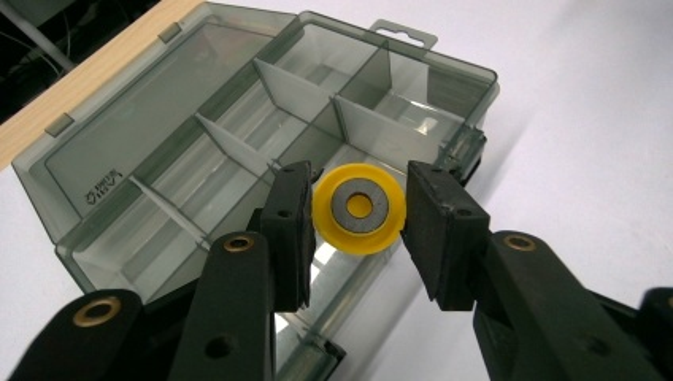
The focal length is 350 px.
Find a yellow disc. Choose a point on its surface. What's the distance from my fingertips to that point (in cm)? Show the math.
Where the fingertips would meet: at (367, 210), depth ≈ 11.2 cm
Yellow disc: at (362, 243), depth ≈ 9.1 cm
Forward = object depth − fingertip depth = 9.1 − 11.2 = -2.1 cm
Right of the fingertips ≈ -0.3 cm
Down from the fingertips ≈ 0.8 cm
Distance = √(forward² + right² + down²) = √((-2.1)² + (-0.3)² + 0.8²) = 2.3 cm
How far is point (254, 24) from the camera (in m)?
0.289
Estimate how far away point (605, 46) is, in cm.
21.1
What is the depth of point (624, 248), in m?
0.154
